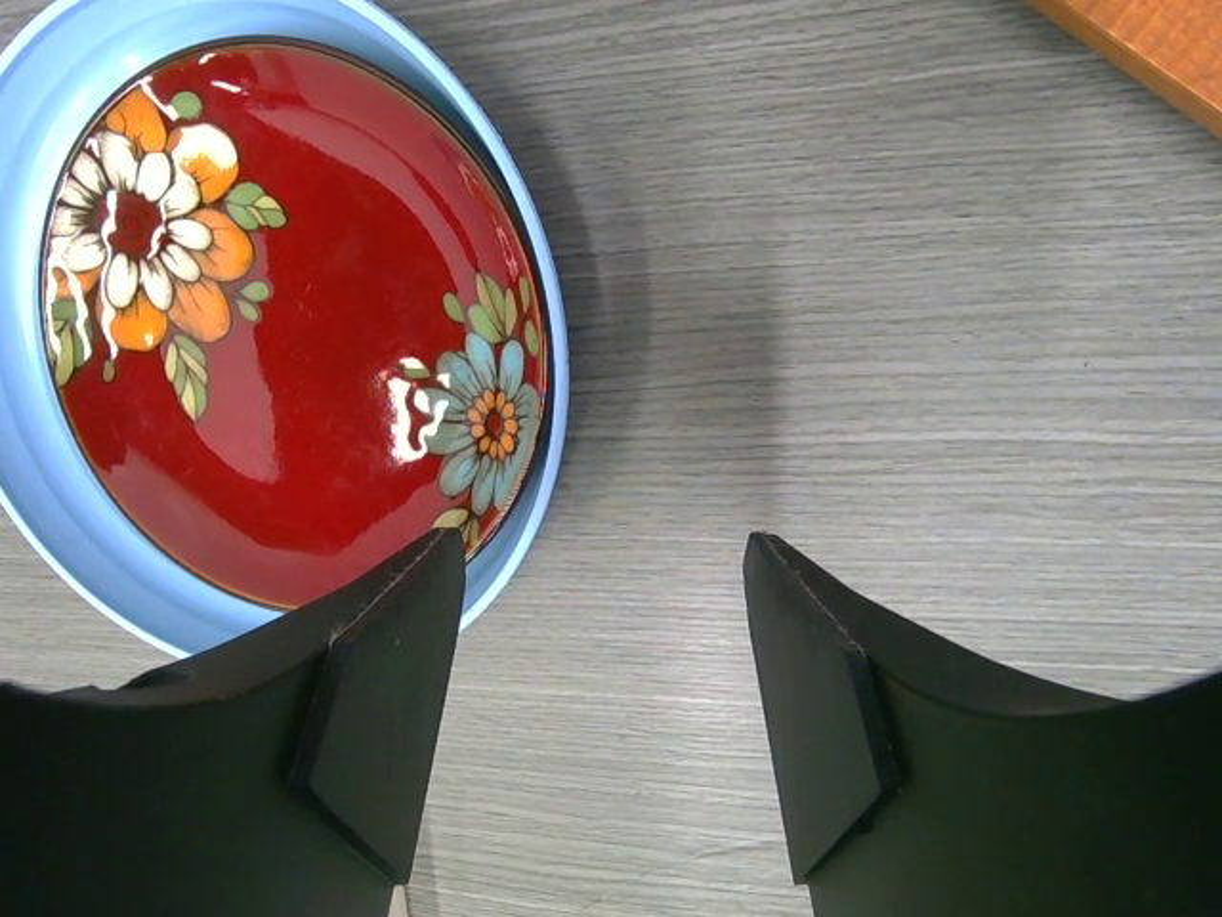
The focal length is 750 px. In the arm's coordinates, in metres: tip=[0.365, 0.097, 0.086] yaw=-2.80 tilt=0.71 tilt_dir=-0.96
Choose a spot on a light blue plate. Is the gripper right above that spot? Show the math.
Light blue plate: pixel (105, 547)
Going straight down, the gripper lands at: (657, 476)
Gap right in the picture: about -0.175 m
Gap up in the picture: about -0.028 m
Picture right, in the arm's axes = (cos(yaw), sin(yaw)) = (cos(-2.80), sin(-2.80)) = (-0.942, -0.335)
Picture up, in the arm's axes = (-sin(yaw), cos(yaw)) = (0.335, -0.942)
Move = gap right * picture right + gap up * picture up = -0.175 * (-0.942, -0.335) + (-0.028) * (0.335, -0.942) = (0.155, 0.085) m
New position = tip + move = (0.365, 0.097) + (0.155, 0.085) = (0.520, 0.182) m
Length of the move = sqrt(0.155^2 + 0.085^2) = 0.177 m
Lined up (within 0.02 m)? 0.177 >= 0.02, so no
